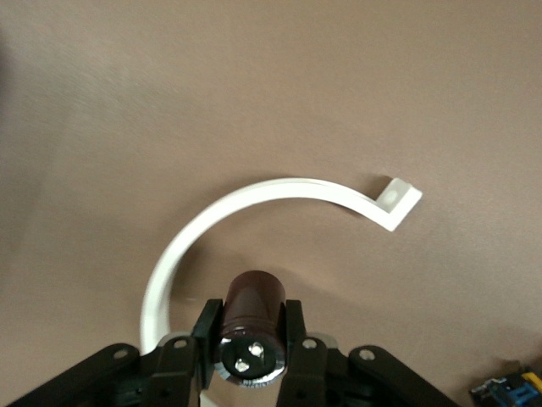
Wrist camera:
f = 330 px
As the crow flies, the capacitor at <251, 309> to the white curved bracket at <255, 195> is 2 inches.
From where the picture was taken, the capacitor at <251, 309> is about 5 inches away.
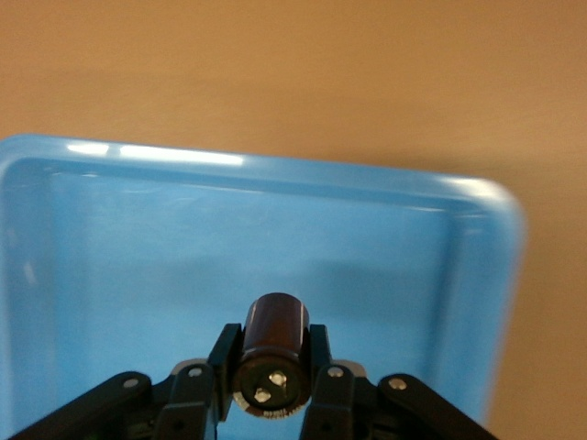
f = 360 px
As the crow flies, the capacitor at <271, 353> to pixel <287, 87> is 7 inches.
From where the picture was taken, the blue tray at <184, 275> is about 10 inches away.
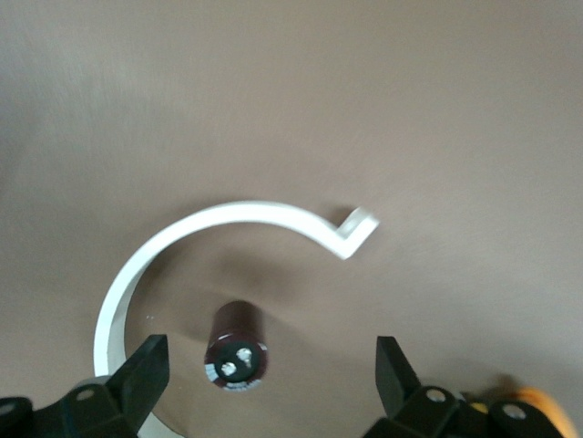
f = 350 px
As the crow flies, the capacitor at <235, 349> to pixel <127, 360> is 2 inches.
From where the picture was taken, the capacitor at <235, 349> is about 6 inches away.
